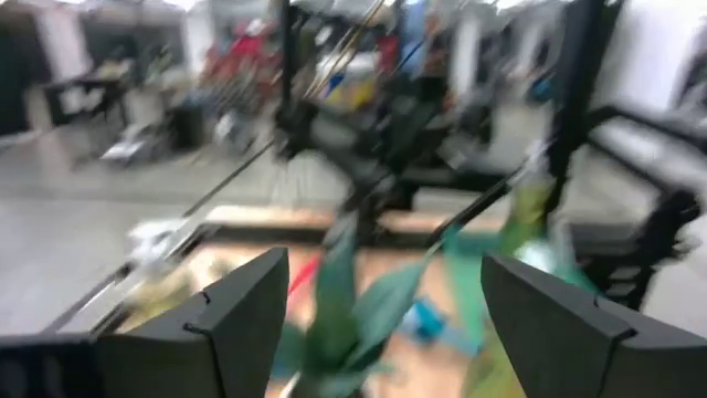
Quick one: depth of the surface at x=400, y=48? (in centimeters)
91.4 centimeters or so.
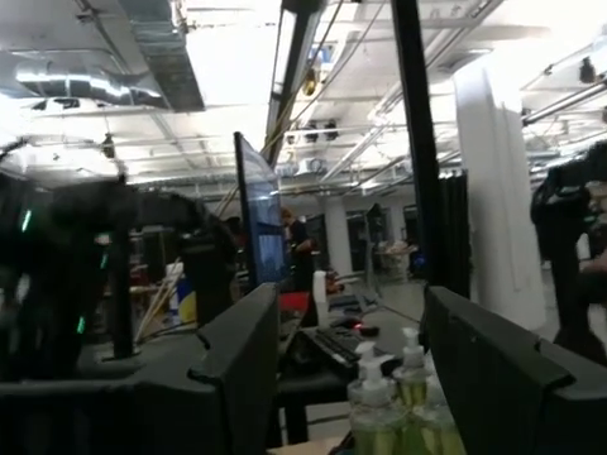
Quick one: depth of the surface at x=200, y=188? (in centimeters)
561.0 centimeters or so.
